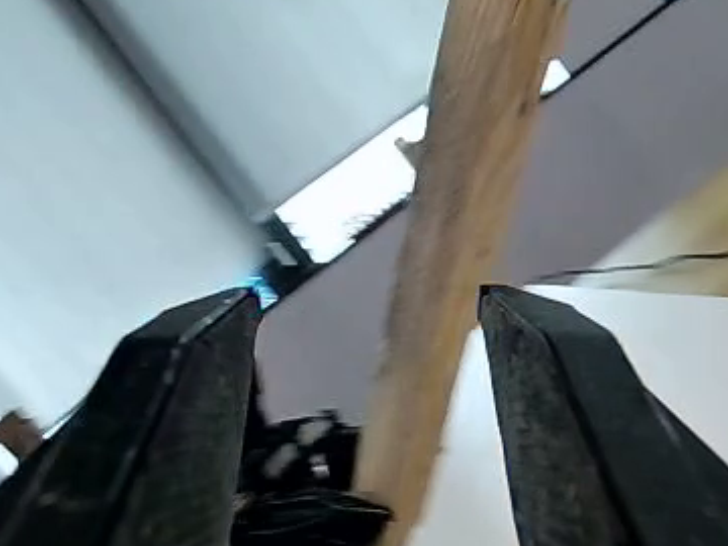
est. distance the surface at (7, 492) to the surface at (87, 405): 1 cm
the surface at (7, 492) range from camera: 6 cm
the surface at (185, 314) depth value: 8 cm
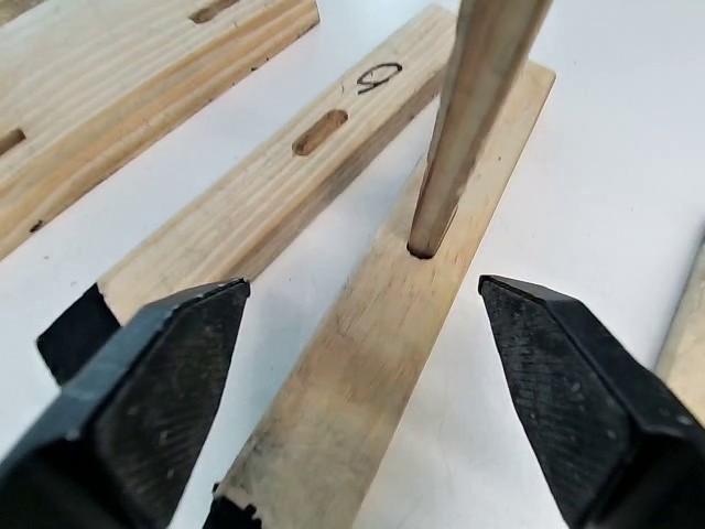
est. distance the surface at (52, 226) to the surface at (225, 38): 13 cm
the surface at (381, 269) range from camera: 12 cm
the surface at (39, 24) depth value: 18 cm
